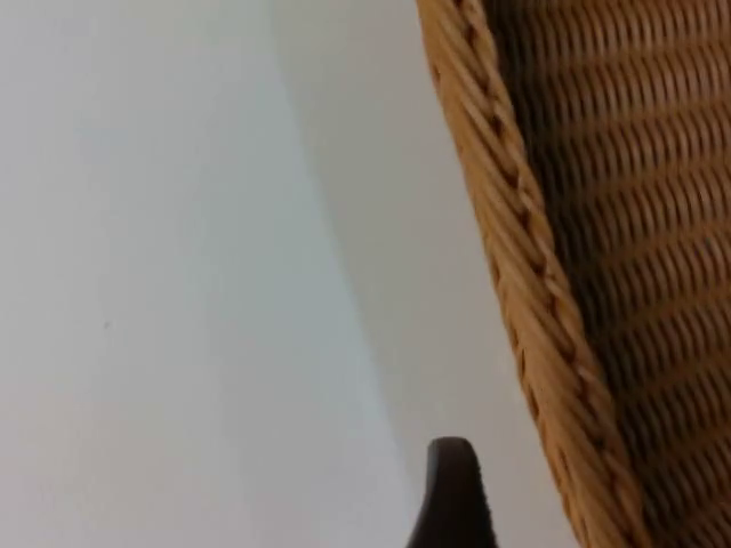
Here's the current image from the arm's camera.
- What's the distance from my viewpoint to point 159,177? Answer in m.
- about 0.233 metres
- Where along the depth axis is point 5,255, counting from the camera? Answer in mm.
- about 214 millimetres
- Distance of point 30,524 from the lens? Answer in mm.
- about 203 millimetres
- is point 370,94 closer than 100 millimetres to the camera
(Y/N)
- N
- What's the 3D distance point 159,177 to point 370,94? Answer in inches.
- about 3.2 inches
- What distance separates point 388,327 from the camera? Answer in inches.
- about 9.5 inches
